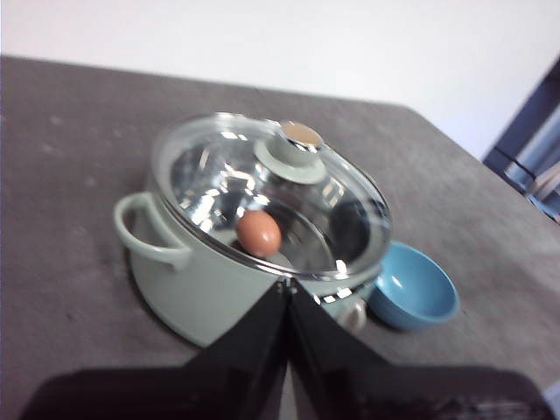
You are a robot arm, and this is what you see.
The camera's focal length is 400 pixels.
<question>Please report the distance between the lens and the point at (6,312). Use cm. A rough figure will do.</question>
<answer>34 cm</answer>
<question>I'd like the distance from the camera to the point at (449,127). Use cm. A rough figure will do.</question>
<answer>139 cm</answer>
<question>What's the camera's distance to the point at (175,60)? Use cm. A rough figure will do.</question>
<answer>79 cm</answer>
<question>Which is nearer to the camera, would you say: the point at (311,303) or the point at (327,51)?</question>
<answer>The point at (311,303)</answer>
